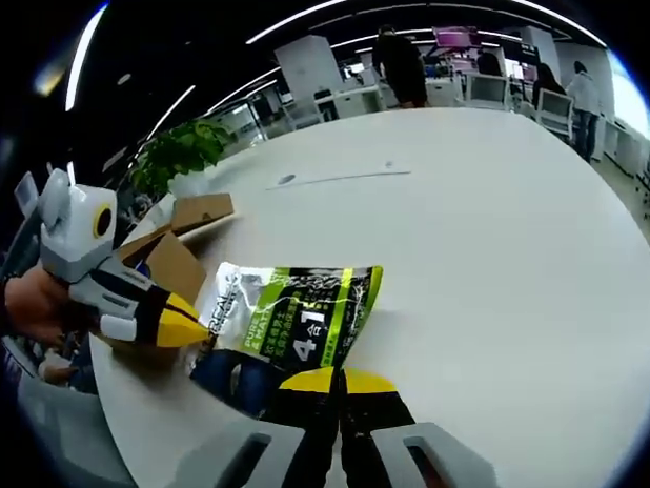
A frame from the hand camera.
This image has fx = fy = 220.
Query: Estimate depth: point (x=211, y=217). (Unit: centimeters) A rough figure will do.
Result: 33
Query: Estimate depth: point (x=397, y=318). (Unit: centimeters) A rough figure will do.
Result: 15
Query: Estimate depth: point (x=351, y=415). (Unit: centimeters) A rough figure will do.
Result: 6
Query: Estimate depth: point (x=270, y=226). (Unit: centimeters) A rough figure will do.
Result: 33
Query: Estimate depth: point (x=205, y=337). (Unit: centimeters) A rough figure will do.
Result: 16
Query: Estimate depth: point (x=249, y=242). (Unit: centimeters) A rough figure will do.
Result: 32
